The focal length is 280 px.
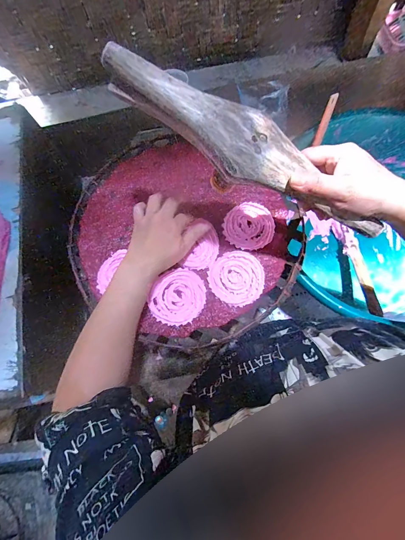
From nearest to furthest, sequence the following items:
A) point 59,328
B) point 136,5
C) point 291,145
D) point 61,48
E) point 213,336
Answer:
point 291,145
point 213,336
point 59,328
point 136,5
point 61,48

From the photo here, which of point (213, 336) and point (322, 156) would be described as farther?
point (213, 336)

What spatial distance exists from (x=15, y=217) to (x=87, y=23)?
17.63 inches

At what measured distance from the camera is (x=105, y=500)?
0.21 metres

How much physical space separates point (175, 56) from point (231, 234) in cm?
51.4

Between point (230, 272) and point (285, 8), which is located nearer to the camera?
point (230, 272)

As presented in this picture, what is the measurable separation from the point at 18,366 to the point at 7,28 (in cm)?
67.8

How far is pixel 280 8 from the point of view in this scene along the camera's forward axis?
0.61 m

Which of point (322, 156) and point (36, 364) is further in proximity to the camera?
point (36, 364)

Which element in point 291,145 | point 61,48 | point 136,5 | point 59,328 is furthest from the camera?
point 61,48

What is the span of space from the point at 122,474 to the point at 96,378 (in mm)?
108

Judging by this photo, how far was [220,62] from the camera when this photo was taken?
0.70 metres

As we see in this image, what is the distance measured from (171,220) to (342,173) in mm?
226

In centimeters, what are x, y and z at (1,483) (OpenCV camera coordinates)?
(-54.1, 57.3, 75.7)

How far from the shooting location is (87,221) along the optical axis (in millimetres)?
486

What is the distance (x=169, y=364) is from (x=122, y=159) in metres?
0.42

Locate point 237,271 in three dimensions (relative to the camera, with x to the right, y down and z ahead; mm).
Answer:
(55, 3, 435)

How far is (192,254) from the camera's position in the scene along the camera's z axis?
453 mm

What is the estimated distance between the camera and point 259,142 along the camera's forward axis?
27.3 cm

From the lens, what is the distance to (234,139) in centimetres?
26.8

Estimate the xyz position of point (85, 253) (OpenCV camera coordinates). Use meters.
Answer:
(-0.193, -0.027, 0.466)

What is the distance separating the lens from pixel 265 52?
2.257 feet

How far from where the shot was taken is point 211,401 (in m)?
0.29
